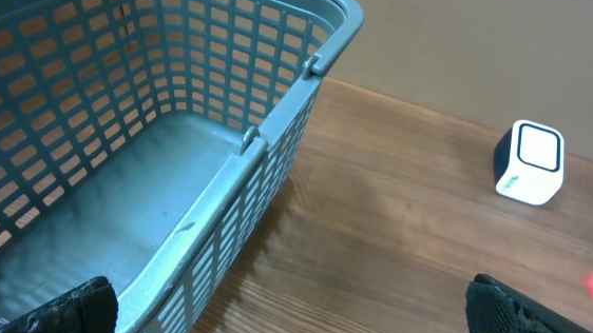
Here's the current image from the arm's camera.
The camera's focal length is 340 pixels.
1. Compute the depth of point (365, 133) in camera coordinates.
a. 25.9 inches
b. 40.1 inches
a
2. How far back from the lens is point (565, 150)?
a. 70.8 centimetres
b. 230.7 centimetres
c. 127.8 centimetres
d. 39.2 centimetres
a
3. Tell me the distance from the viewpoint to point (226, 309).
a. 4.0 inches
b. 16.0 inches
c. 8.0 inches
b
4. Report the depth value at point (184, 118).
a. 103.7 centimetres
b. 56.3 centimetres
b
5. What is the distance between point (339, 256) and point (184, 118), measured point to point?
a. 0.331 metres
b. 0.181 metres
a
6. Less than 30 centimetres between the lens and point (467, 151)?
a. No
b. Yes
a
